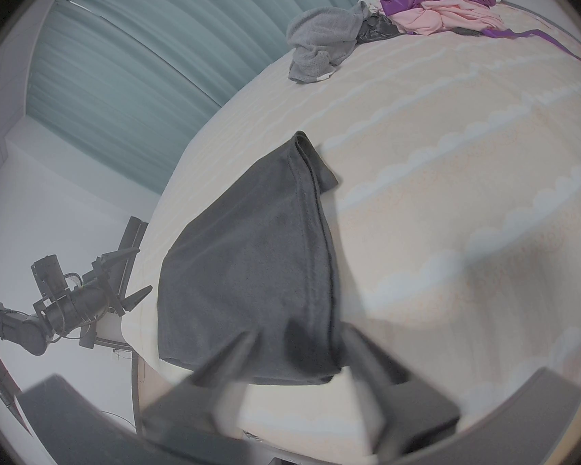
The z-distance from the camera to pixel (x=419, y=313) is 3.0 in.
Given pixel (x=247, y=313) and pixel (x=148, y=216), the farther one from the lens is pixel (x=148, y=216).
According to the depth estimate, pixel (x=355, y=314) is 3.9 in from the camera.
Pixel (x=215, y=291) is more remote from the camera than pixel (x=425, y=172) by 3.2 in.
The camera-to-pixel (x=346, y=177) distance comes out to 5.7 in.
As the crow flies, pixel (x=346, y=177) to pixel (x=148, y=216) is 106.4 in.
